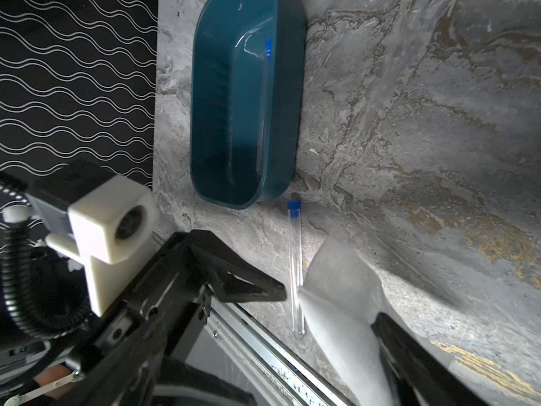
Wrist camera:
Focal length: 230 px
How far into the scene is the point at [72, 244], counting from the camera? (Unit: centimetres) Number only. 12.8
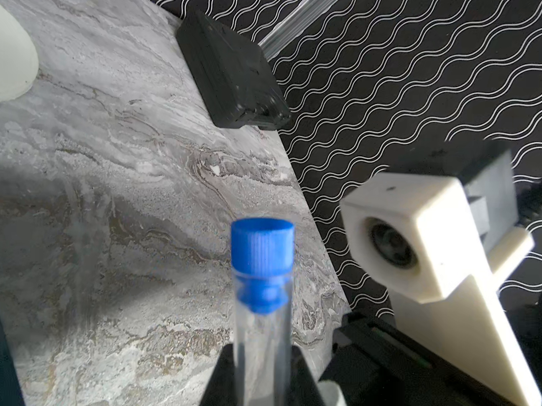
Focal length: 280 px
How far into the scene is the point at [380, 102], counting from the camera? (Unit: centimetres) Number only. 63.8
